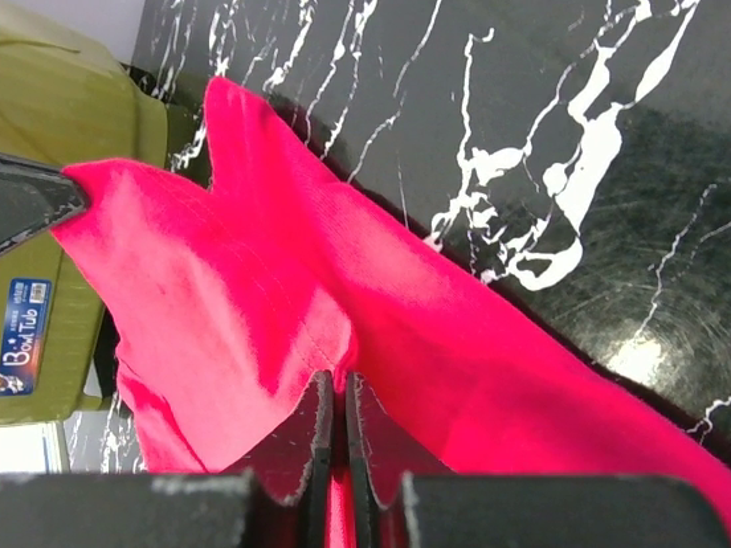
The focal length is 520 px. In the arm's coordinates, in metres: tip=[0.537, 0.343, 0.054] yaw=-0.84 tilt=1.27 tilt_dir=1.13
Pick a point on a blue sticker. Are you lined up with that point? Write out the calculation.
Blue sticker: pixel (12, 340)
Where the gripper would land, going straight down: (409, 388)
Offset right in the image ≈ -0.376 m
Offset up in the image ≈ 0.056 m
Image right, in the arm's axes = (cos(yaw), sin(yaw)) = (cos(-0.84), sin(-0.84)) = (0.667, -0.745)
Image up, in the arm's axes = (-sin(yaw), cos(yaw)) = (0.745, 0.667)
Move = offset right × image right + offset up × image up = -0.376 × (0.667, -0.745) + 0.056 × (0.745, 0.667) = (-0.209, 0.317) m
Goal = tip + move = (0.537, 0.343) + (-0.209, 0.317) = (0.328, 0.660) m
Length of the move = √((-0.209)² + 0.317²) = 0.380 m
Lined up (within 0.02 m)? 0.380 ≥ 0.02, so no
